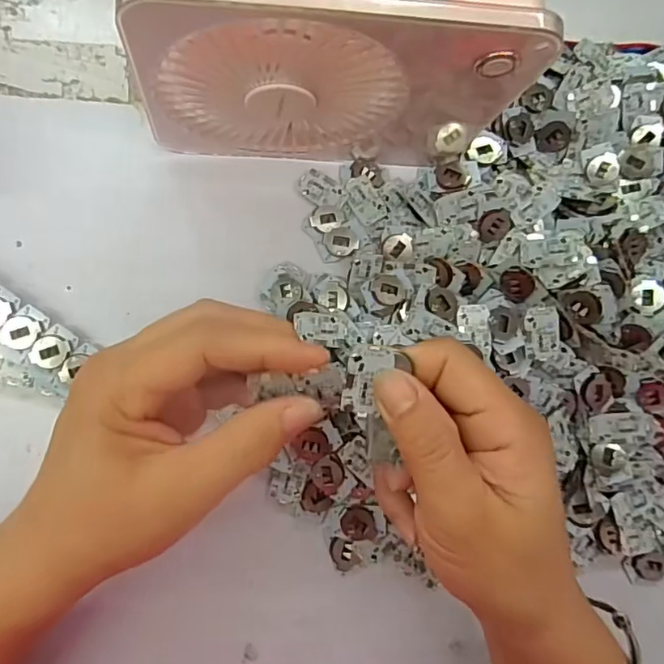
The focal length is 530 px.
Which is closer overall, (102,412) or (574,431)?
(102,412)

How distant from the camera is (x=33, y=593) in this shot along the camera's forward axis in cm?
18.6

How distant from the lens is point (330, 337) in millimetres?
290

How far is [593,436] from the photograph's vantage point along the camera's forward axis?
31.9 cm

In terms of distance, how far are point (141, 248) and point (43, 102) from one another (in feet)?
0.347

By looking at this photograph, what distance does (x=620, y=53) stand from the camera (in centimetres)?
35.8

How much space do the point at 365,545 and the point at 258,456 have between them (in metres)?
0.137

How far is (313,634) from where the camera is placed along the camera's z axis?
11.94 inches

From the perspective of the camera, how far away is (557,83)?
1.106 feet

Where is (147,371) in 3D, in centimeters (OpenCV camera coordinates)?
(-6.5, 1.3, 18.1)

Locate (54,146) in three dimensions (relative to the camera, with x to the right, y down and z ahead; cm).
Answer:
(-16.4, -11.0, 29.2)

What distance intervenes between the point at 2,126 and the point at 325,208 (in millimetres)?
196

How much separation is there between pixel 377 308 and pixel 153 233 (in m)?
0.137

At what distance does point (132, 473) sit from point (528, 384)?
8.67 inches

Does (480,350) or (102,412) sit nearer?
(102,412)

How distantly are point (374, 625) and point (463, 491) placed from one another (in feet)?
0.506

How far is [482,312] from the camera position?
300 millimetres

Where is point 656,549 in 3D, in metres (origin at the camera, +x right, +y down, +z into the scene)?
(0.187, 0.125, 0.335)

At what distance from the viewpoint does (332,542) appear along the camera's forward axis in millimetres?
303

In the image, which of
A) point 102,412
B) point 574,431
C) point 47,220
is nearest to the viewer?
point 102,412

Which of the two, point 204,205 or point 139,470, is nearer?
point 139,470

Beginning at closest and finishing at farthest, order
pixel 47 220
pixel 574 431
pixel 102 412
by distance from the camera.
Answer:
pixel 102 412
pixel 47 220
pixel 574 431

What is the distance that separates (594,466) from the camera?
1.051 feet
